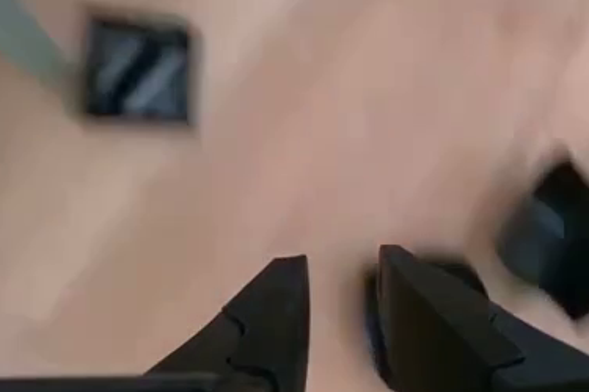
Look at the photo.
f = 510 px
Q1. Does the small black square plate at (139, 46) stretch wider than 10 centimetres? Yes or no?
A1. no

